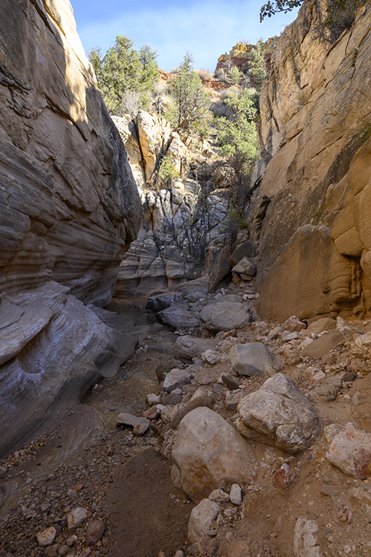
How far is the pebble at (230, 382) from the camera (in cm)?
348.2
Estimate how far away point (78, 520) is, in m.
2.336
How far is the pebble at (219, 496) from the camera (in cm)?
218.2
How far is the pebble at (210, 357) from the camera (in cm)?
460.5
